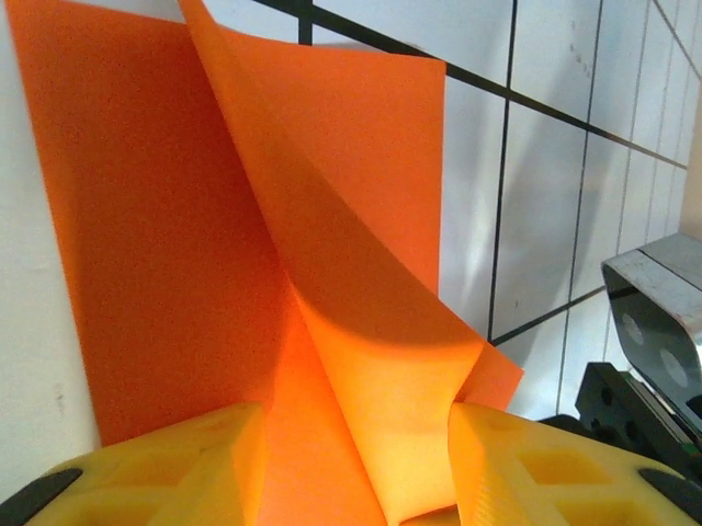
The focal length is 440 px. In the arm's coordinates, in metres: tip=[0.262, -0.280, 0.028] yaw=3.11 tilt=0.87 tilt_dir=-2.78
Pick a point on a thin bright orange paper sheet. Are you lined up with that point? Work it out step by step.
Thin bright orange paper sheet: pixel (283, 295)
Going straight down, the gripper lands at: (301, 397)
Error right in the image ≈ -0.005 m
Error up in the image ≈ 0.027 m
Image right, in the arm's axes = (cos(yaw), sin(yaw)) = (cos(3.11), sin(3.11)) = (-1.000, 0.032)
Image up, in the arm's axes = (-sin(yaw), cos(yaw)) = (-0.032, -1.000)
Move = error right · image right + error up · image up = -0.005 · (-1.000, 0.032) + 0.027 · (-0.032, -1.000) = (0.004, -0.027) m
New position = tip + move = (0.262, -0.280) + (0.004, -0.027) = (0.266, -0.307) m
Length of the move = √(0.004² + (-0.027)²) = 0.027 m
Lined up (within 0.02 m)? 0.027 ≥ 0.02, so no
